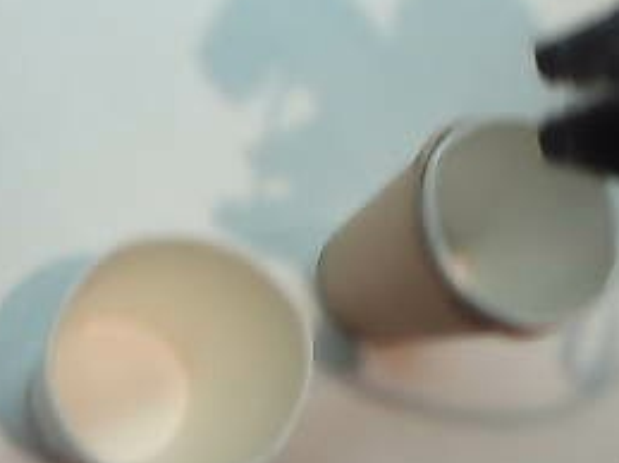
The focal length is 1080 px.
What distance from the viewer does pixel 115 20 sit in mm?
415

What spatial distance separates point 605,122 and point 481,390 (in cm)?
23.6

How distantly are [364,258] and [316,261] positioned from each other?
0.052 meters

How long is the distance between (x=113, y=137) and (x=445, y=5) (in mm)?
170

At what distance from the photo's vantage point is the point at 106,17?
413 millimetres

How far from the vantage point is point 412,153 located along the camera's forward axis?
45.5 centimetres

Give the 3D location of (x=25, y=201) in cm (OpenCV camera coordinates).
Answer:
(-9.8, -1.1, 38.3)

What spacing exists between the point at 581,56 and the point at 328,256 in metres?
0.184

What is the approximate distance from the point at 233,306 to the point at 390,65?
6.67 inches

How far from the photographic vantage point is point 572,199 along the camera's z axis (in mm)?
359

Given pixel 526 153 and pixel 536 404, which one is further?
pixel 536 404

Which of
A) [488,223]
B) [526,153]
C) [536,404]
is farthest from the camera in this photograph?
[536,404]

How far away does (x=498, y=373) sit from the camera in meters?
0.444

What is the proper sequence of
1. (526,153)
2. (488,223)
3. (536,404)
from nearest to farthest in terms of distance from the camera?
(526,153) < (488,223) < (536,404)

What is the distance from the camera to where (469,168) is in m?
0.353

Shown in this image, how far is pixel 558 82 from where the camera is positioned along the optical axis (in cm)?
25.0

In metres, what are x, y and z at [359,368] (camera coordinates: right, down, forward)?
(0.019, 0.053, 0.419)

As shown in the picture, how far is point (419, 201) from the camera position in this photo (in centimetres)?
33.4

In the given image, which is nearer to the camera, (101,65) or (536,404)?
(101,65)

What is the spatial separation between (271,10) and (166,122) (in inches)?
2.79

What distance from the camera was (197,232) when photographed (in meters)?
0.406

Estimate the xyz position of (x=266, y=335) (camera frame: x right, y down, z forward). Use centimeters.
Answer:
(-1.3, 3.1, 32.9)

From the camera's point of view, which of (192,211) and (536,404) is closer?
(192,211)
